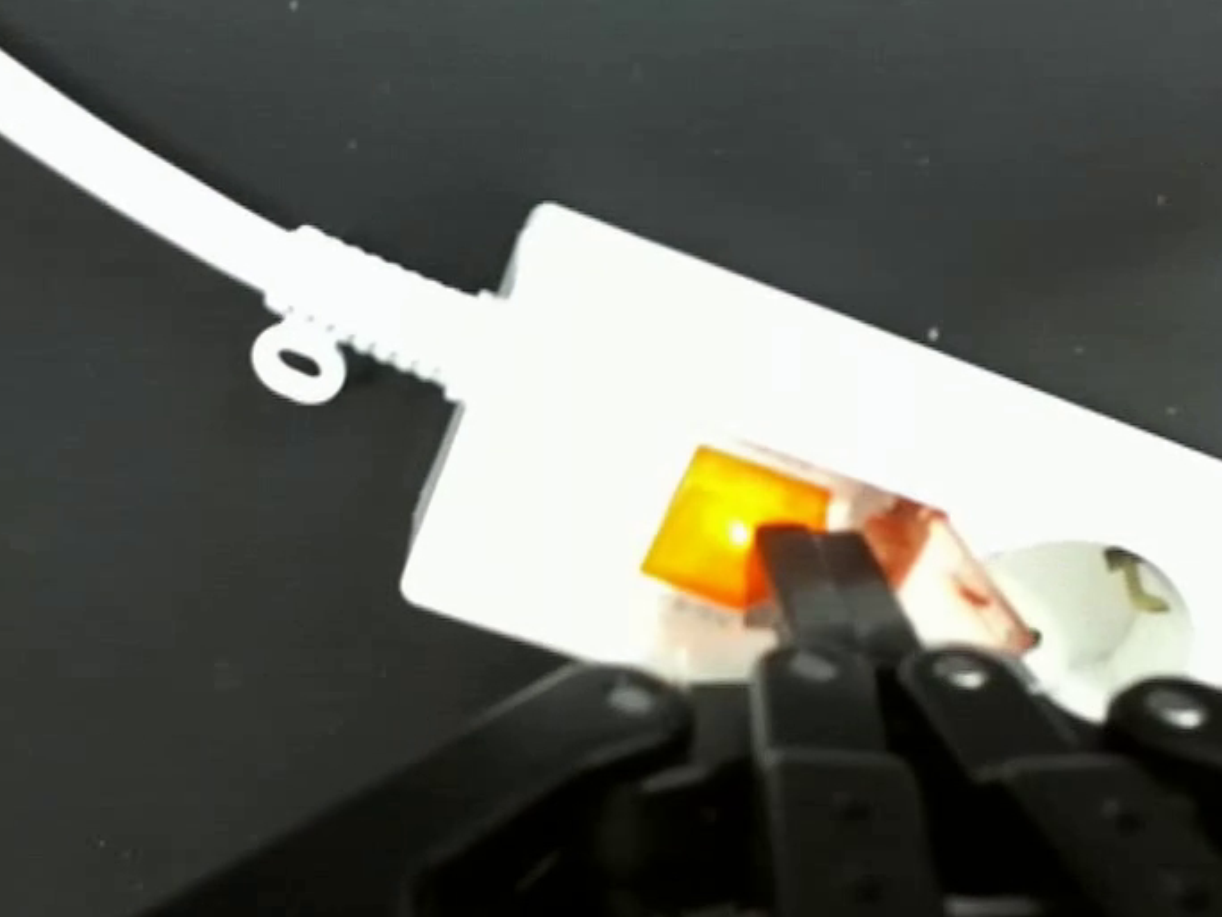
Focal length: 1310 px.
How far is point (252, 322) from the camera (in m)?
0.200
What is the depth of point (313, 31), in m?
0.180
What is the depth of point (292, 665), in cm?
22.9
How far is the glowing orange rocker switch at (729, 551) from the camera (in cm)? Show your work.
Actual size ~ 1.9 cm
Edges: (706, 602), (767, 469)
Size in pixels = sqrt((767 - 706)**2 + (602 - 469)**2) = 146 px
Depth = focal length * actual size / size in pixels = 1310 * 1.9 / 146 = 17.0 cm
